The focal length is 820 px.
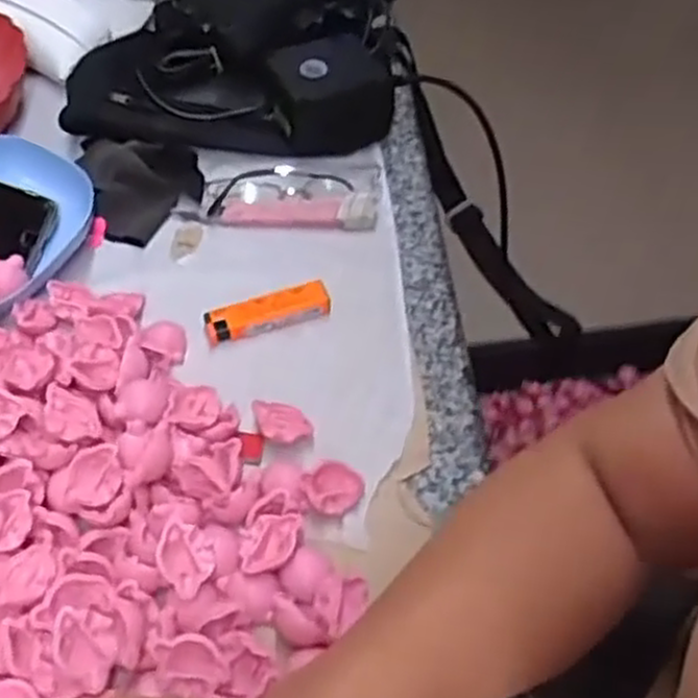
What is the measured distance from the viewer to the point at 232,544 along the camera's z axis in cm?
42.7

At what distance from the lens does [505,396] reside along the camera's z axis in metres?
1.303

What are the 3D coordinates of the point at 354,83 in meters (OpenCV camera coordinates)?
(0.003, -0.193, 0.591)

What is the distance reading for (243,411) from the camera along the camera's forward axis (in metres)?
0.480

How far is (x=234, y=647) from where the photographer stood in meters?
0.391

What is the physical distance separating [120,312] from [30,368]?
0.234ft

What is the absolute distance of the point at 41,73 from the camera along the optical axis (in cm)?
70.1

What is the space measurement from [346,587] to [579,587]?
4.41 inches

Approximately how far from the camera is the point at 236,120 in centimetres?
63.2

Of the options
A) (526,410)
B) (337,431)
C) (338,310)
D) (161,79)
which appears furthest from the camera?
(526,410)

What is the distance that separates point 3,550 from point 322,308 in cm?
23.7

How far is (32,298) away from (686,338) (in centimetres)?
39.1

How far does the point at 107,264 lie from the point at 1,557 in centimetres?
23.0

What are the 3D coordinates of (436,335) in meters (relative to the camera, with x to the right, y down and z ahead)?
(0.054, -0.009, 0.524)

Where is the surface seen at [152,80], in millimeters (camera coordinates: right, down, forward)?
(-164, -224, 663)

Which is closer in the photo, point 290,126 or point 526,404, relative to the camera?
point 290,126

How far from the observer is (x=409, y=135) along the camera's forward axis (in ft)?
2.107

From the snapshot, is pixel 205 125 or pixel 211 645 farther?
pixel 205 125

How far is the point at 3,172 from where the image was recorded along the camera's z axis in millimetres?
564

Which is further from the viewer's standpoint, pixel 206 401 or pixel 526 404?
pixel 526 404

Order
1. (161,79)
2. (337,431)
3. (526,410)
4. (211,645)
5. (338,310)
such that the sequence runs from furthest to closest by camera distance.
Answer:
(526,410) → (161,79) → (338,310) → (337,431) → (211,645)

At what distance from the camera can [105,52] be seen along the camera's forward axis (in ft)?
2.224

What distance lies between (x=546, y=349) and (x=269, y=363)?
0.847m
